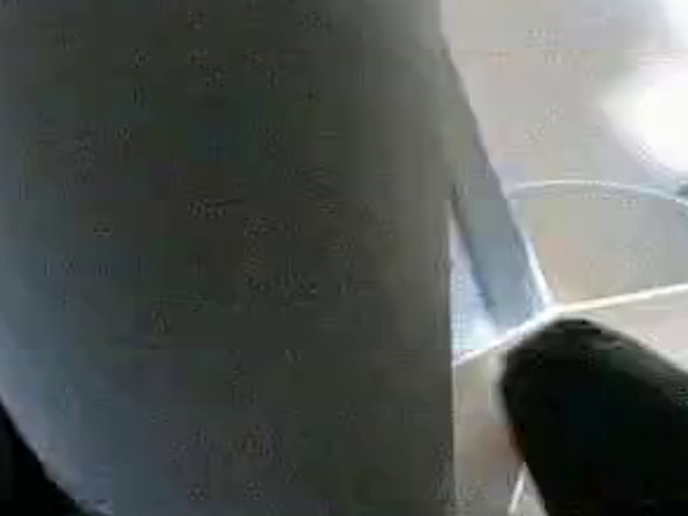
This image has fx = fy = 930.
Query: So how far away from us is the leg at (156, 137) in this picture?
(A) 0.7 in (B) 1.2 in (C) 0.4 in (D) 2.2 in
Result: (D)
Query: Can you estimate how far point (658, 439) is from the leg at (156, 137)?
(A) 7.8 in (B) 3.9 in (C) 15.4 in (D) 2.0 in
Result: (D)
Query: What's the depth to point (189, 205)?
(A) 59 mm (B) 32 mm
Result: (A)
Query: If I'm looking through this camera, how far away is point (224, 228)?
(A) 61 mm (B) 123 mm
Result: (A)
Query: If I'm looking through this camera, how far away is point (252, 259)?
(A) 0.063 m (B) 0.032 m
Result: (A)
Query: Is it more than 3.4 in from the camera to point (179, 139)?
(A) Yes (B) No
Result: (B)
